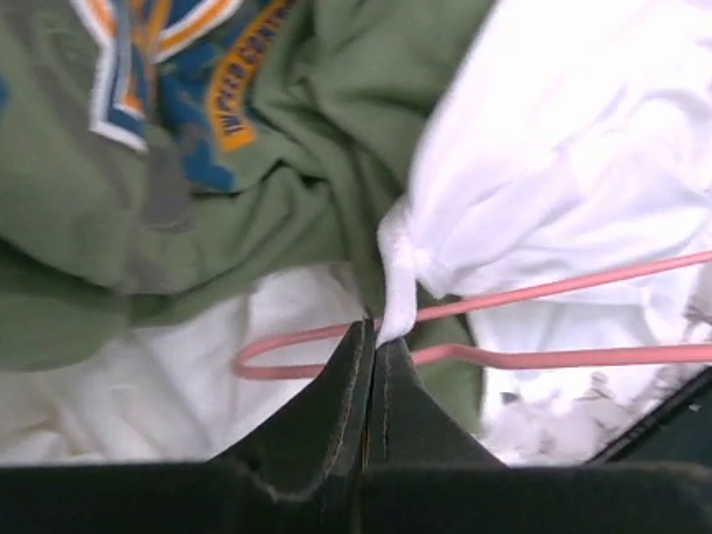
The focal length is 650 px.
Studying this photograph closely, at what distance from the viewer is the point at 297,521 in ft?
0.150

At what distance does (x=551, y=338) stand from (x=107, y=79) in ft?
0.754

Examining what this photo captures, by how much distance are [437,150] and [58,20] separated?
0.111 metres

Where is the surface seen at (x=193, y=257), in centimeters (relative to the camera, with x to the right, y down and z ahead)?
(-5.0, -0.3, 20.4)

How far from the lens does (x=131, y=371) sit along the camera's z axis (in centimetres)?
23.2

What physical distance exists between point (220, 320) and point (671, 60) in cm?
22.6

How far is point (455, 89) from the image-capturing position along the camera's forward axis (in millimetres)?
209

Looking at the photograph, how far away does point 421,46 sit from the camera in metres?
0.247

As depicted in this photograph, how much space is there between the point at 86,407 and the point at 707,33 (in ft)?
1.030

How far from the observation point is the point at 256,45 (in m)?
0.241

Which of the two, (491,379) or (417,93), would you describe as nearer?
(417,93)

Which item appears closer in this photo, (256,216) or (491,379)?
(256,216)

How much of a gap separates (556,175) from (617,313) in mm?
110

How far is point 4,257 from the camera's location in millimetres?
129

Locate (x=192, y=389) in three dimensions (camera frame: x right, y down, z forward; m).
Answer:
(-0.055, 0.042, 0.225)

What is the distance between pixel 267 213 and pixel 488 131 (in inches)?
3.15

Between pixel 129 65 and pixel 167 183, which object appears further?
pixel 167 183

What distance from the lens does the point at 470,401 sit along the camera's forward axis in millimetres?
268

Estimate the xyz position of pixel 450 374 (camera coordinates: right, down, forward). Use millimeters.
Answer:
(40, 45, 267)

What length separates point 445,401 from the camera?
26.4 centimetres

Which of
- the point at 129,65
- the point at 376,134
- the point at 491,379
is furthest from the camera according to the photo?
the point at 491,379

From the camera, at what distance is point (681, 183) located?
272 mm

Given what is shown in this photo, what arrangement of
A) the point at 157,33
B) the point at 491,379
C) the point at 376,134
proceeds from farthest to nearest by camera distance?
the point at 491,379
the point at 376,134
the point at 157,33
